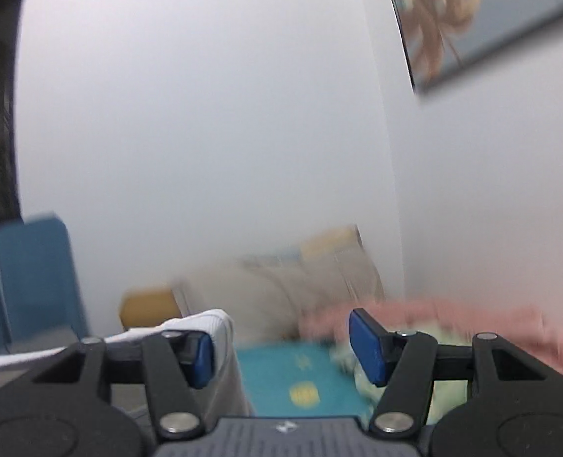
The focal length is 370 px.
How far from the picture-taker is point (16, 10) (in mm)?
1209

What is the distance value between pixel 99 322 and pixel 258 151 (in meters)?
0.92

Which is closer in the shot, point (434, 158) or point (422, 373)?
point (422, 373)

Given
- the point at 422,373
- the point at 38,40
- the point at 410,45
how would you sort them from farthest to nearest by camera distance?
the point at 38,40, the point at 410,45, the point at 422,373

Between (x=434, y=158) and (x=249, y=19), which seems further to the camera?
(x=249, y=19)

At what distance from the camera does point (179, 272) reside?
131.7 cm

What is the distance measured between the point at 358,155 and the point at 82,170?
1071 millimetres

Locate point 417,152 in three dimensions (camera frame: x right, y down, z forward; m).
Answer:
(0.469, -0.264, 1.190)

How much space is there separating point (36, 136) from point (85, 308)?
72.1cm

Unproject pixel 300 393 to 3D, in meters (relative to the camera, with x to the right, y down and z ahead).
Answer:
(0.042, 0.388, 0.801)

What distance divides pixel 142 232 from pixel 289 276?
568mm

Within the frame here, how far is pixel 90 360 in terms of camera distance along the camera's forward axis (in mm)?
76

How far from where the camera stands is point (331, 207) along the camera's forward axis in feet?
4.54

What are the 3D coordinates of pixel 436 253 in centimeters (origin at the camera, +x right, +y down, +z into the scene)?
(52.4, 8.4, 116.6)

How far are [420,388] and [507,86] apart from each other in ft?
2.88

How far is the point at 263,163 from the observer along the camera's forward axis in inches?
52.68

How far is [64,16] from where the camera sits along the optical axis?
3.840 ft

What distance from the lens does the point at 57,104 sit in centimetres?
121.0

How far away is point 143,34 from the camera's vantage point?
123.6 cm

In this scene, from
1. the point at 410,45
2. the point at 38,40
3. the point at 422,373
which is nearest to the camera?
the point at 422,373

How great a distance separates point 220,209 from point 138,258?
0.36 meters

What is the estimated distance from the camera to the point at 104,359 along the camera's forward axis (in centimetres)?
7.9
